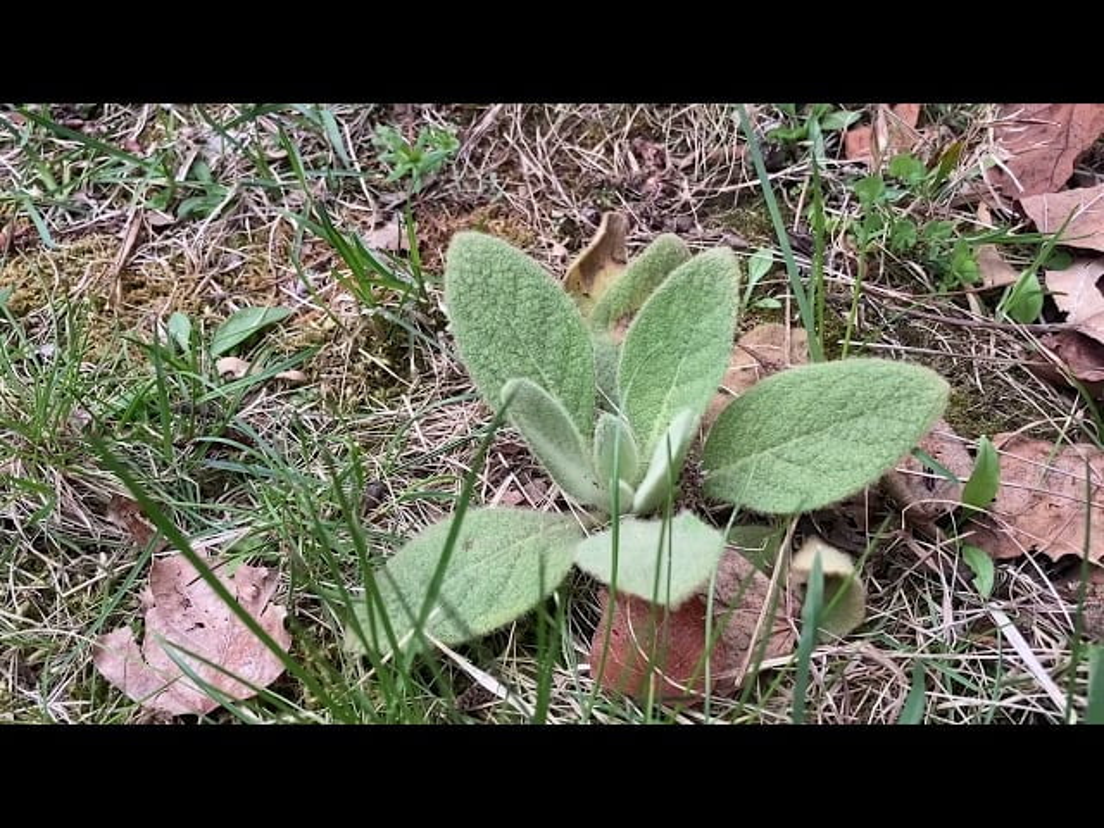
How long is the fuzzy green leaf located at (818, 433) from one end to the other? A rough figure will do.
Probably 10 cm.

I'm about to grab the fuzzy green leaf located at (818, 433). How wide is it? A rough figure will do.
Something like 5 cm.

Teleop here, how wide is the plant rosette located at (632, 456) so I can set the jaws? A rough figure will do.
Best guess: 23 cm.

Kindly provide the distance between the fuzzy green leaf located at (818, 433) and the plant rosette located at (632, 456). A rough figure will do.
Straight line: 7 cm.

